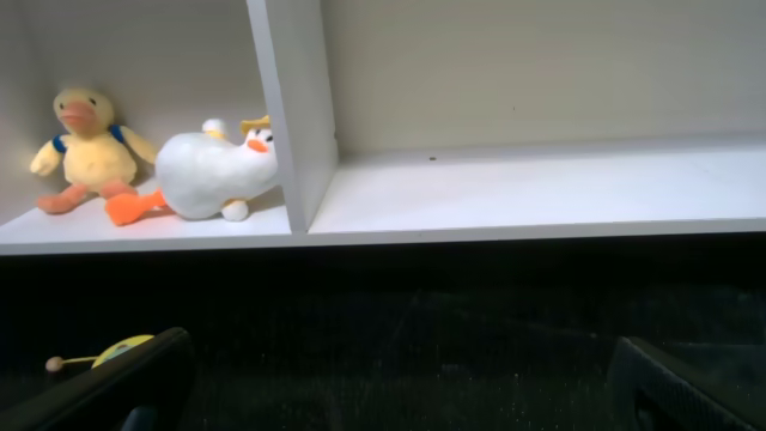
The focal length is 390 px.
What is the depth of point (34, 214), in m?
0.39
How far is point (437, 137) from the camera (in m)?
0.48
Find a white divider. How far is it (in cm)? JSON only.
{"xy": [285, 19], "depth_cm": 28.5}
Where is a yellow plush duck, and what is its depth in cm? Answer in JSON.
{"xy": [99, 163], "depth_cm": 40.9}
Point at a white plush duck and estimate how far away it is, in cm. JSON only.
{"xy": [217, 172], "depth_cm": 32.9}
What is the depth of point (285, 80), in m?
0.28
